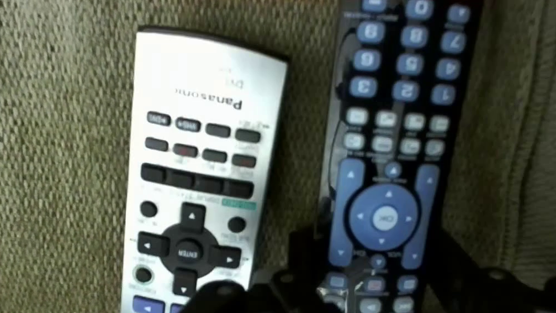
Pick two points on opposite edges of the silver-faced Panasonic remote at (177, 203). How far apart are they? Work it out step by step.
True span ~ 5.1 cm
Opposite edges: (126, 200), (262, 208)
Apparent span = sqrt((262 - 126)**2 + (208 - 200)**2) = 136 px
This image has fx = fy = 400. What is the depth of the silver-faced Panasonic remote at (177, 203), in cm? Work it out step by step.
Distance from the camera = focal length * true span / apparent span = 400 * 5.1 / 136 = 15.0 cm
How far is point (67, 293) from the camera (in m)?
0.180
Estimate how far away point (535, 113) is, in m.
0.162
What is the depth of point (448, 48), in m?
0.130
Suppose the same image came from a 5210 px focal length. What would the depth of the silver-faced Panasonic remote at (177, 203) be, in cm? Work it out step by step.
Distance from the camera = focal length * true span / apparent span = 5210 * 5.1 / 136 = 195.4 cm
